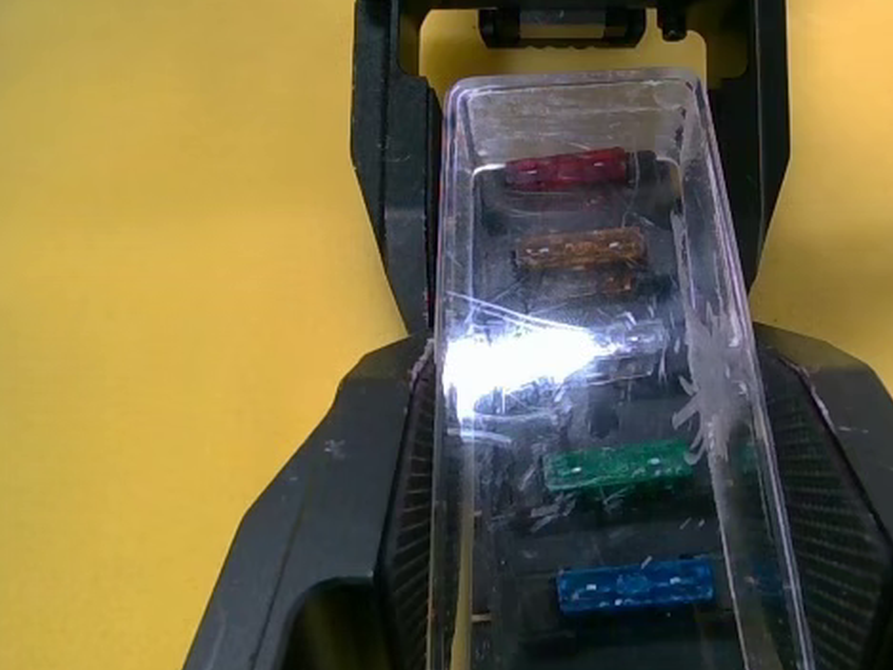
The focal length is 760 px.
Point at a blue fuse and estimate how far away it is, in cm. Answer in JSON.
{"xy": [667, 583], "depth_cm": 8.2}
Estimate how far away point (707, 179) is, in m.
0.108
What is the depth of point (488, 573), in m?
0.085
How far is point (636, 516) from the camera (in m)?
0.087
